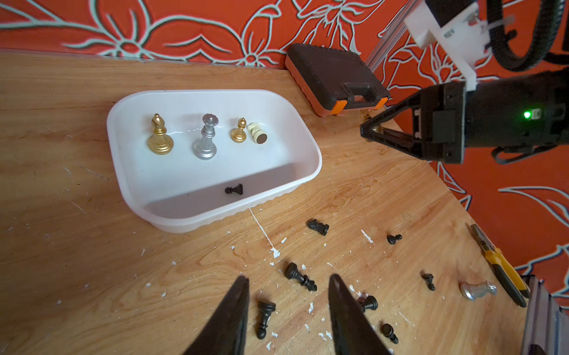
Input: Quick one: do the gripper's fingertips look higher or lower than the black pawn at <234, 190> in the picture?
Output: Lower.
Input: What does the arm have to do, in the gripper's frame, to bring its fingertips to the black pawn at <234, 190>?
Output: 7.4 cm left; 5.9 cm down; 17.5 cm forward.
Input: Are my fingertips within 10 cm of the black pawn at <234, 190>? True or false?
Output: False.
